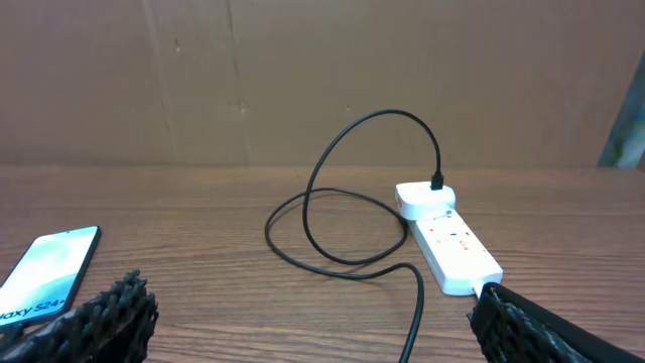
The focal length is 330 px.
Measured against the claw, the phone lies left.
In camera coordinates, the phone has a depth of 342 mm.
